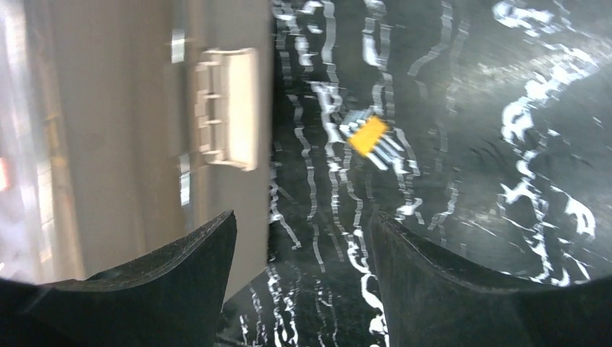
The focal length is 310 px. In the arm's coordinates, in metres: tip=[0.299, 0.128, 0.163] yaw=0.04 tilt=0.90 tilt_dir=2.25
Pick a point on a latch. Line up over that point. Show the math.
Latch: at (228, 119)
Spot straight below the gripper: (403, 168)
Offset right in the image: about -0.109 m
Offset up in the image: about 0.043 m
Image right, in the arm's axes = (cos(yaw), sin(yaw)) = (cos(0.04), sin(0.04)) = (0.999, 0.040)
Image up, in the arm's axes = (-sin(yaw), cos(yaw)) = (-0.040, 0.999)
Move = offset right * image right + offset up * image up = -0.109 * (0.999, 0.040) + 0.043 * (-0.040, 0.999) = (-0.111, 0.039) m
Target = tip + move = (0.299, 0.128) + (-0.111, 0.039) = (0.188, 0.167) m
Distance to move = sqrt((-0.111)^2 + 0.039^2) = 0.118 m
Already lined up (within 0.02 m)? 0.118 >= 0.02, so no
